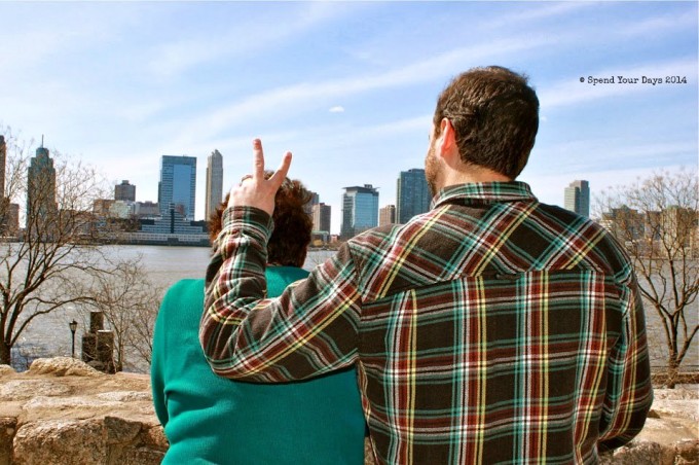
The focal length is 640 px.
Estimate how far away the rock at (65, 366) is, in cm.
313.9
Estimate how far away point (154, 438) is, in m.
2.14
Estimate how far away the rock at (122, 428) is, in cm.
214.8
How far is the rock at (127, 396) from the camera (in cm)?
261.7
